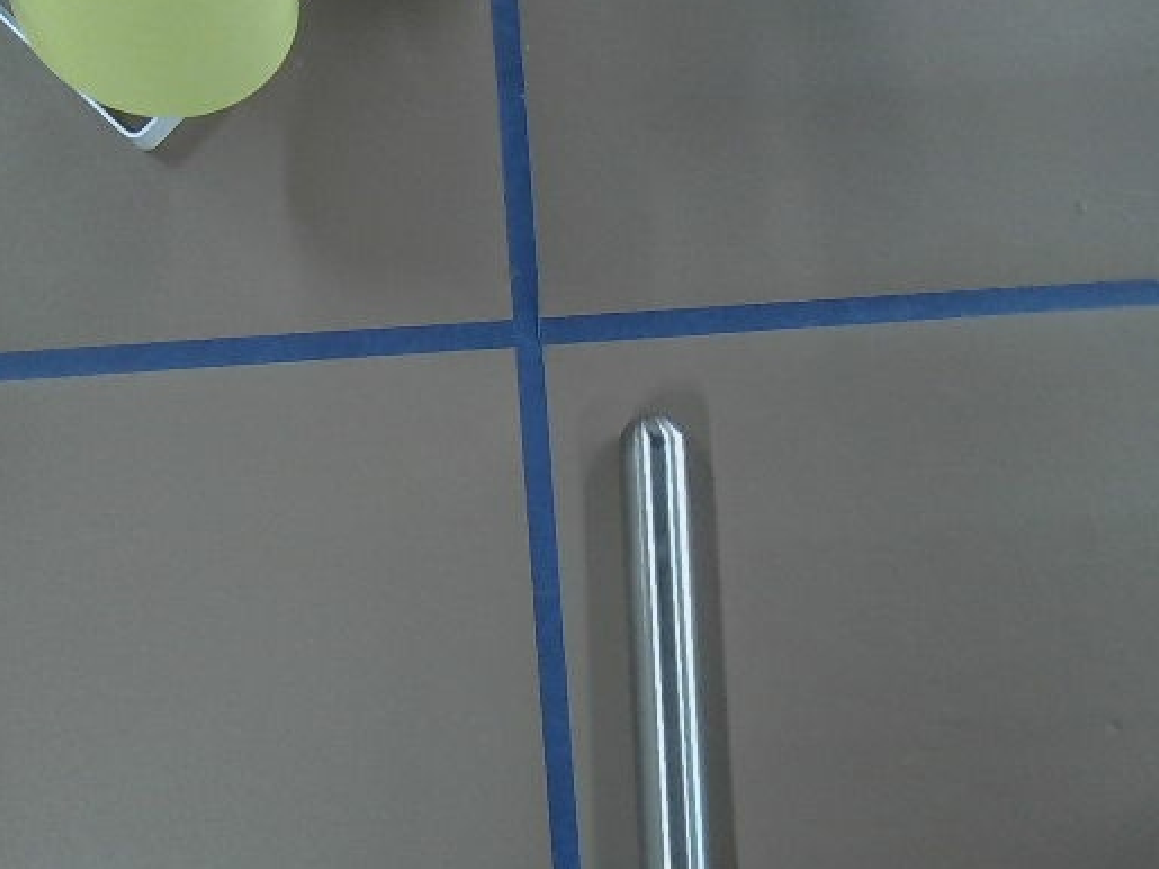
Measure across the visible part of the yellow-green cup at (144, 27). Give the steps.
True size ~ 7.1 cm
Edge pixels: (23, 27), (295, 27)
Apparent size = 295 - 23 = 272 px
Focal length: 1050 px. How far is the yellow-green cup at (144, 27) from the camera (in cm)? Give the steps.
Distance = focal length * true size / apparent size = 1050 * 7.1 / 272 = 27.4 cm
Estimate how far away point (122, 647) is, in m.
0.369
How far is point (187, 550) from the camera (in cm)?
37.0
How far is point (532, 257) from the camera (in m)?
0.375
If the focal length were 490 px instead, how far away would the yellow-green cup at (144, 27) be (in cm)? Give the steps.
Distance = focal length * true size / apparent size = 490 * 7.1 / 272 = 12.8 cm
